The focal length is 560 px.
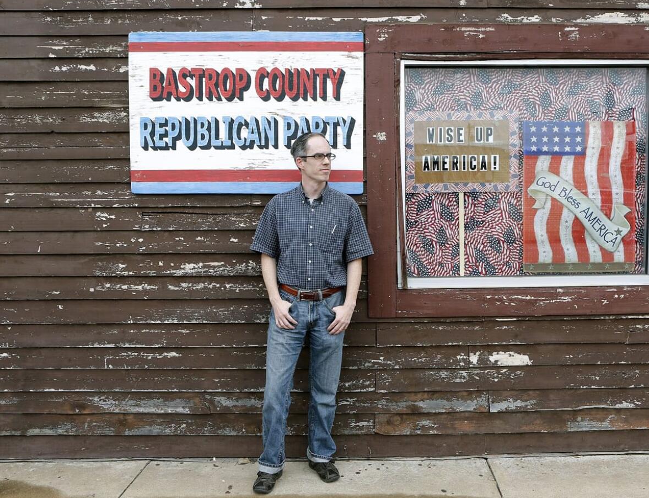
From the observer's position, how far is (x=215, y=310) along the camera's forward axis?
3.40 metres

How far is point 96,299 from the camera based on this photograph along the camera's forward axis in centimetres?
340

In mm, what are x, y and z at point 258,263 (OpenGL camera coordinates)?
(-395, -87, -3365)

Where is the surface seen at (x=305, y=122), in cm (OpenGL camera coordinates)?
(-11, 74, -330)

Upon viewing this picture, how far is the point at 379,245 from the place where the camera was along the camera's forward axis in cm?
335

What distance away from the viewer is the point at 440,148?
3.43 meters

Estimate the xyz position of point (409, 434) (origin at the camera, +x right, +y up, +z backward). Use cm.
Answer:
(52, -113, -346)

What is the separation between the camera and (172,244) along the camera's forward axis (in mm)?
3364

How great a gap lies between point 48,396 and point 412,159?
2.65 meters

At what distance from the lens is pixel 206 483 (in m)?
3.18

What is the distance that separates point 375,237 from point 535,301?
3.38 feet

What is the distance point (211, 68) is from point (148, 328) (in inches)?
62.6

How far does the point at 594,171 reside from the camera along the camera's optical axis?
11.3ft

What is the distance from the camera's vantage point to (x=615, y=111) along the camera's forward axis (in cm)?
343

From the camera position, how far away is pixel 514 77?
3403 mm

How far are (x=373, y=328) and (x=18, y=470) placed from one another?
2275 mm

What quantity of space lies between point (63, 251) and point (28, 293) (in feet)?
1.11

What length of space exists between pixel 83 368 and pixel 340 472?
5.48ft
